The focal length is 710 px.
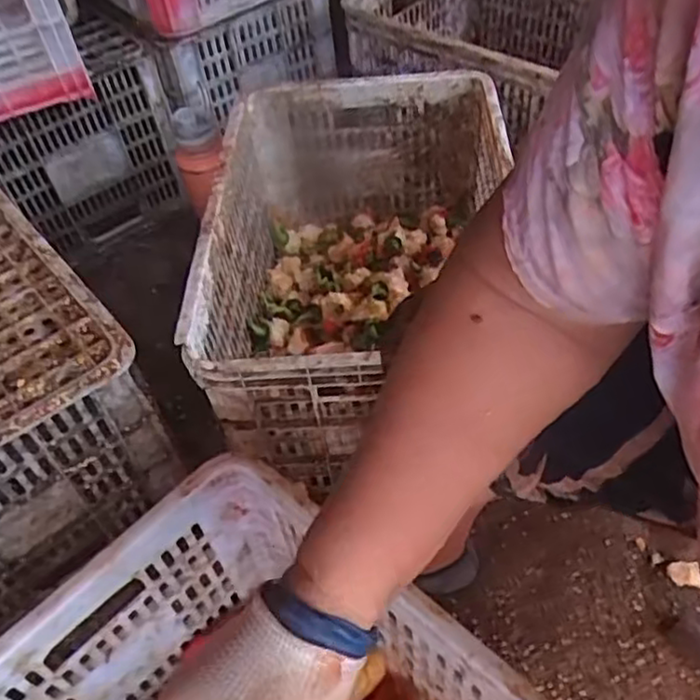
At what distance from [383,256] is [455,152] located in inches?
7.65

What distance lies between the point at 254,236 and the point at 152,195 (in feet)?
1.137

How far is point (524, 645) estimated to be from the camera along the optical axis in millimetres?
766

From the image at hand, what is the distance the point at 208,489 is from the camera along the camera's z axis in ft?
1.966

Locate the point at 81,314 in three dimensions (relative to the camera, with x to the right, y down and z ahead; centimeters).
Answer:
(-28.0, -3.7, 74.1)

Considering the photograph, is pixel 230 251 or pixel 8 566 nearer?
pixel 8 566

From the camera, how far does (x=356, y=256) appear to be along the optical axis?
1.022 metres

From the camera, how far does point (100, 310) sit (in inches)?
29.10

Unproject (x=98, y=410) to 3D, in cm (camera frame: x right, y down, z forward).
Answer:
(-25.4, 6.2, 71.7)

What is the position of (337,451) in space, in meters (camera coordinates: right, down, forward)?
(-0.014, 0.117, 0.814)

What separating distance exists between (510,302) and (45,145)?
980 mm

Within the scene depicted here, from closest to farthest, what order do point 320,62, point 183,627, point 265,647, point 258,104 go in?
point 265,647, point 183,627, point 258,104, point 320,62

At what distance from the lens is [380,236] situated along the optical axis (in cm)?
105.2

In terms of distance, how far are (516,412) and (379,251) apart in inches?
27.86

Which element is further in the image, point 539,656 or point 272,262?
point 272,262

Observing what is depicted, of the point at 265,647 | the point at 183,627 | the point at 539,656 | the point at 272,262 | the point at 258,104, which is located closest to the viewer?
the point at 265,647

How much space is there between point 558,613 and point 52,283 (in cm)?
66.6

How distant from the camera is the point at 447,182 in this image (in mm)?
1107

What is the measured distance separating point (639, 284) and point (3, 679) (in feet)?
1.698

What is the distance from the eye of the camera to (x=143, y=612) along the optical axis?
2.059 feet

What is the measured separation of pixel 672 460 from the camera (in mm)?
440

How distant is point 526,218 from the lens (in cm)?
32.8
